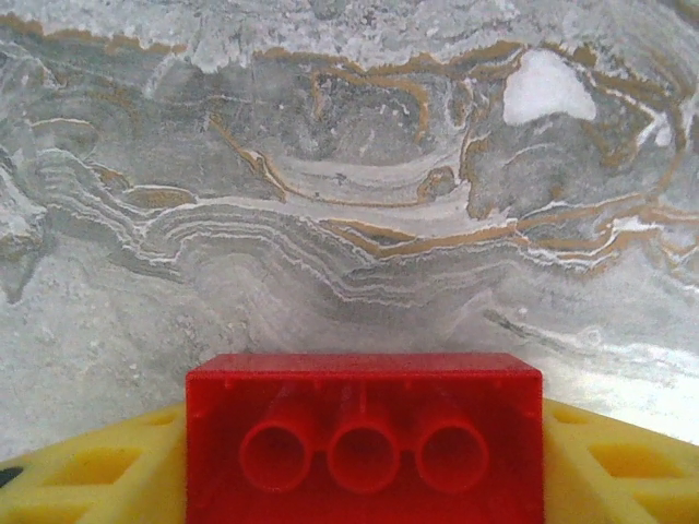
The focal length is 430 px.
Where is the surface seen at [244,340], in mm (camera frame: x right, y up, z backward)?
(-26, -18, -99)

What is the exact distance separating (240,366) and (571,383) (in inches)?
2.90

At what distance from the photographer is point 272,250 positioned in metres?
0.100

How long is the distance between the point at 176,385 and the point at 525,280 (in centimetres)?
8.5

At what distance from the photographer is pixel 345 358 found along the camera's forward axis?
0.303 ft

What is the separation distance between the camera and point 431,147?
100 mm

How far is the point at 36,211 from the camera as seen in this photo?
10.1 centimetres

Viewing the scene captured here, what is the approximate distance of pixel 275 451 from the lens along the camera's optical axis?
0.253 ft

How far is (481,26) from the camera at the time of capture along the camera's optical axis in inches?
3.95

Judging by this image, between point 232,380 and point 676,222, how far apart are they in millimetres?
103

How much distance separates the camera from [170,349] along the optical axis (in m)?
0.100

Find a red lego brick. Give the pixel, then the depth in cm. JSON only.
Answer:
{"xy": [365, 437], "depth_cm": 7.8}

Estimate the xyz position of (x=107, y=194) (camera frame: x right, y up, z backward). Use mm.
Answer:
(-59, 16, -101)

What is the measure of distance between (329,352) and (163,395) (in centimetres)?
4.0

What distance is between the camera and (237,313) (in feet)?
0.327
